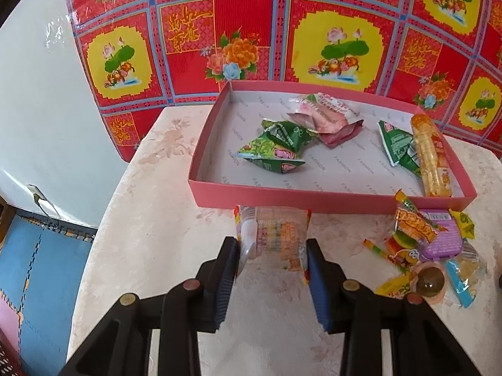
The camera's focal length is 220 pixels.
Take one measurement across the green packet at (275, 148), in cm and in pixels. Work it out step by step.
True span ≈ 4.6 cm
Edges: (265, 169), (288, 121)
Span in the image = √((288 - 265)² + (169 - 121)²) = 53 px
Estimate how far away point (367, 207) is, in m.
0.159
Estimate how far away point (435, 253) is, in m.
0.129
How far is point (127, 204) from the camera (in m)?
0.161
